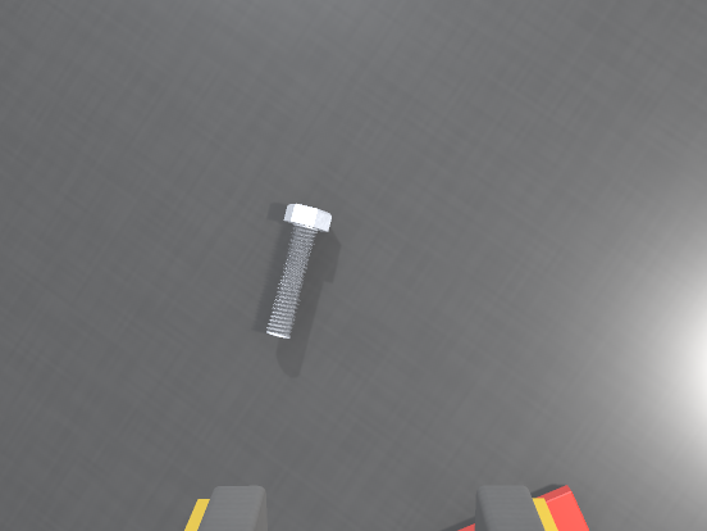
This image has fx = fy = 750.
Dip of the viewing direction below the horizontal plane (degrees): 82°
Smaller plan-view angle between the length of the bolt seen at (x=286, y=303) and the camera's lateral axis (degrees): 75°
